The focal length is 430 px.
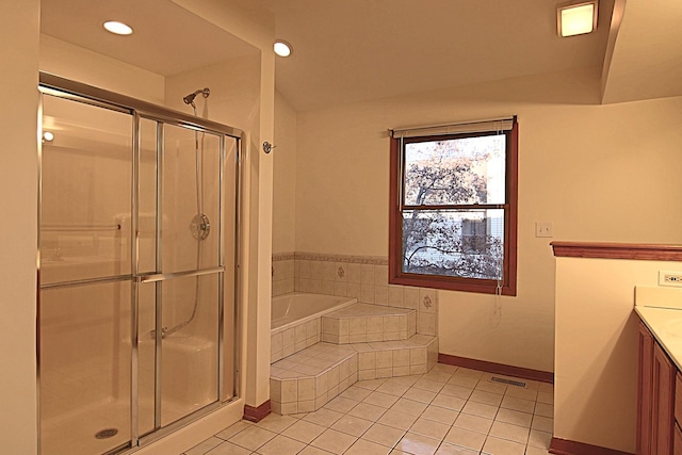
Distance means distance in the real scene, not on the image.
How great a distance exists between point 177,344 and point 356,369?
56.6 inches

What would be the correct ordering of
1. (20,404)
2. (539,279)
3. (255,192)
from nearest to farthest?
(20,404) → (255,192) → (539,279)

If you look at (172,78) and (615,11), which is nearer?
(615,11)

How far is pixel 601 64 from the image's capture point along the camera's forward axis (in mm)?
3100

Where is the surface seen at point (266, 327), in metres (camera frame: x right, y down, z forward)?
(-0.47, 0.64, 2.77)

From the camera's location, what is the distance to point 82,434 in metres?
2.17

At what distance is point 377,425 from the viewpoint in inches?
104

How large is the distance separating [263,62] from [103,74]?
99 centimetres

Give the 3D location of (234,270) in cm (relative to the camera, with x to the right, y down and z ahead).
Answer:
(-66, 26, 269)

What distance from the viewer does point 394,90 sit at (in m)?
3.84

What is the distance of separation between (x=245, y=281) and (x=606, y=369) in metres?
2.05

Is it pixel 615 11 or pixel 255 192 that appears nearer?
pixel 615 11

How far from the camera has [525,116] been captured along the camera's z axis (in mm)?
3410

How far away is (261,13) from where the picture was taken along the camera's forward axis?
266 centimetres

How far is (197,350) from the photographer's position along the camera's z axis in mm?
2555

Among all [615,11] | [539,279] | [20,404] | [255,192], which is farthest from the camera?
[539,279]

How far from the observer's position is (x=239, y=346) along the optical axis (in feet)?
8.84

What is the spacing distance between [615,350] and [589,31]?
1.90m

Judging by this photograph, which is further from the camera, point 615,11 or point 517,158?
point 517,158

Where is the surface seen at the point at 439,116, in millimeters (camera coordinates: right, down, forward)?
(851, -957, 3748)

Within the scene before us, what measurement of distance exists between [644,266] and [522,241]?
1.30 metres

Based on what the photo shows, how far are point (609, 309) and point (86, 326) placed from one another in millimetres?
2795

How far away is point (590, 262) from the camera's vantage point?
7.34 feet
